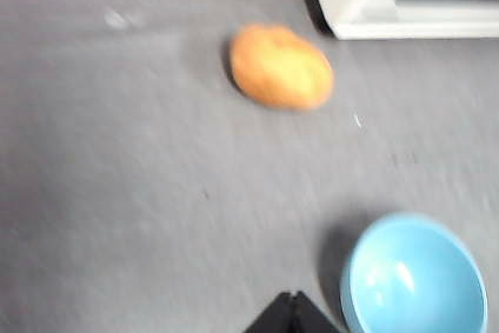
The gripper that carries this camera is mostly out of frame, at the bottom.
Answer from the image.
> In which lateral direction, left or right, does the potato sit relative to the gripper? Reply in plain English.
To center on the potato, the arm must translate left.
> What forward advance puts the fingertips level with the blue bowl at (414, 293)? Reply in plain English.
Only counting the approach direction, the blue bowl is forward of the fingertip plane by 29.2 centimetres.
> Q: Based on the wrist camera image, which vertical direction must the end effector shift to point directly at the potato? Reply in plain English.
In the wrist camera frame, the gripper points at the potato by going up.
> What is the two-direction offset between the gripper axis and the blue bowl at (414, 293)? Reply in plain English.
Aligning the claw with the blue bowl at (414, 293) in gripper coordinates takes 10.4 centimetres to the right and 16.0 centimetres down.
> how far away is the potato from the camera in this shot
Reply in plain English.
The distance from the camera to the potato is 44.1 centimetres.
